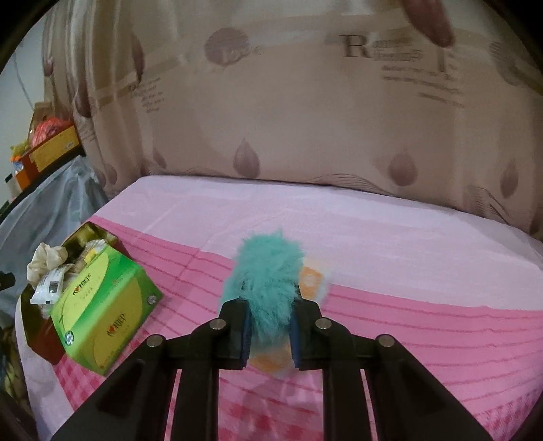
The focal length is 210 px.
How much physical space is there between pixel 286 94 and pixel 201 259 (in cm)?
29.4

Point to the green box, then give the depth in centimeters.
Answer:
[101, 311], 13.9 centimeters

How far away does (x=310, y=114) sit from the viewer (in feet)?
1.001

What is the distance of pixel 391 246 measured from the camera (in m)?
0.251

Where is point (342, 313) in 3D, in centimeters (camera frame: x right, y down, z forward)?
(7.2, 8.4, 19.1)

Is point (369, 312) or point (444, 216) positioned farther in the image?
point (444, 216)

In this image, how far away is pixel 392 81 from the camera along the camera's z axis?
213 mm

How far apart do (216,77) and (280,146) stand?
0.624ft

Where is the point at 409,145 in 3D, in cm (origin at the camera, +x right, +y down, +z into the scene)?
(21.7, -13.2, 25.6)

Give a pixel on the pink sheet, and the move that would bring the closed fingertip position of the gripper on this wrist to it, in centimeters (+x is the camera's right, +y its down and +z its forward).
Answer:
[373,237], offset (14.2, -2.6, 13.9)

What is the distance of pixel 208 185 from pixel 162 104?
24.2 centimetres

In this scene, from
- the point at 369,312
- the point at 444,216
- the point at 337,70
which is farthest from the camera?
the point at 444,216

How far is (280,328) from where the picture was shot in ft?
0.308

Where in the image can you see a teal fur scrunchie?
[267,285]

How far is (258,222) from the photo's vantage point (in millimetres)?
321

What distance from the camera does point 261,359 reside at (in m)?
0.140

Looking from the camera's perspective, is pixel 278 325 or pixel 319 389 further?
pixel 319 389

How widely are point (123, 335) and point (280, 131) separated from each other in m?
0.383

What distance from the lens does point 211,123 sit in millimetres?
379

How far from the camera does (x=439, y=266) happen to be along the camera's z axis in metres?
0.209
